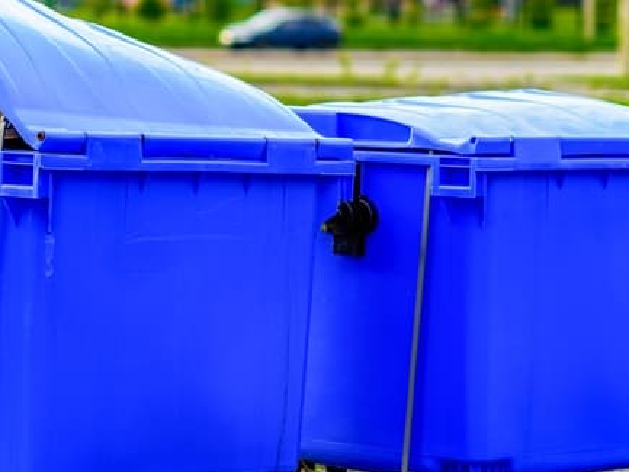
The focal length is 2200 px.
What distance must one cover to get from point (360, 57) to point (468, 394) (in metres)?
42.5

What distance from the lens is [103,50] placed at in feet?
19.3

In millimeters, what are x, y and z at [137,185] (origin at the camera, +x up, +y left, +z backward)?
(131, 457, -5653)

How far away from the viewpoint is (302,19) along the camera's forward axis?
51.3 meters

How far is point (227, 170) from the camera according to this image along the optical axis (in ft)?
19.1

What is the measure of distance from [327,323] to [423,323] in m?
0.34

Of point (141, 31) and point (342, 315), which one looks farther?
point (141, 31)

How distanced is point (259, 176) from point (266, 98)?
0.87 ft

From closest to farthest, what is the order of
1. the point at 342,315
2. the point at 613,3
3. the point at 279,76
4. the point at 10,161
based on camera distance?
the point at 10,161 → the point at 342,315 → the point at 279,76 → the point at 613,3

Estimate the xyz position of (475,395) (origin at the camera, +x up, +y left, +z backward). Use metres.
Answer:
(-0.45, -0.46, -6.27)

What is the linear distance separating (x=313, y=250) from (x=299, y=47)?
45033mm

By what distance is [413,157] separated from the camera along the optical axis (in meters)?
6.30

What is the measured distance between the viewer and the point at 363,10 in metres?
68.8

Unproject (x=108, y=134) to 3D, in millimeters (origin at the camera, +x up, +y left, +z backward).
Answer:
(257, 522, -5544)

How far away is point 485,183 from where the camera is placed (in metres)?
6.24

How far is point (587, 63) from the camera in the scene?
46.8m

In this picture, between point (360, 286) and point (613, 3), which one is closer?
point (360, 286)

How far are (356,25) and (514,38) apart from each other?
8.95 m

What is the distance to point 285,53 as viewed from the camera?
49913mm

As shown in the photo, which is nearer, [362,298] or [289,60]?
[362,298]

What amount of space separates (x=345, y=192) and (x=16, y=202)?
1.27 metres

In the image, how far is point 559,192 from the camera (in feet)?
21.1

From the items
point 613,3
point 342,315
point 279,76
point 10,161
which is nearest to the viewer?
point 10,161
